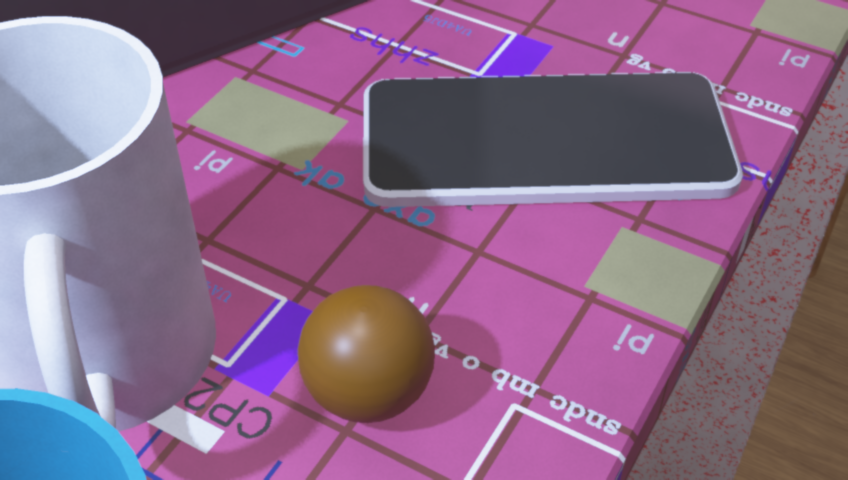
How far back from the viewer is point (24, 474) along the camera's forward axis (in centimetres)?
24.9

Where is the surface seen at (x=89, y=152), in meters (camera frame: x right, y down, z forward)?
(-0.108, -0.028, 0.364)

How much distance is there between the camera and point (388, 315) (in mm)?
336

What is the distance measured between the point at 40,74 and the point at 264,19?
160mm

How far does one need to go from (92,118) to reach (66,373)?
0.103 metres

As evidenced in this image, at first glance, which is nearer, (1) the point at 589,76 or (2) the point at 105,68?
(2) the point at 105,68

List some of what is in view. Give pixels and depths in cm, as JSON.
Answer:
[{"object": "ball", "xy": [366, 353], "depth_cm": 33.1}]

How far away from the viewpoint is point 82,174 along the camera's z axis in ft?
0.931

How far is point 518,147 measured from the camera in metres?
0.437

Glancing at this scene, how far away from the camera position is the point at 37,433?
0.785 feet

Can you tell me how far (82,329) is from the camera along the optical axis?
0.320 metres

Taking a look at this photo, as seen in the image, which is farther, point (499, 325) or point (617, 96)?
point (617, 96)

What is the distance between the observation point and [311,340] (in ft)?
1.111

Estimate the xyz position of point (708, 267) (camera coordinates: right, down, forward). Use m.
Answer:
(0.102, 0.010, 0.405)

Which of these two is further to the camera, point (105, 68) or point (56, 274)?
point (105, 68)

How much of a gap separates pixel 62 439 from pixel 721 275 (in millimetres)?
249

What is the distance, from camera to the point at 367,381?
13.05 inches

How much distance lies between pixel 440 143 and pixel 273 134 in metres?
0.069
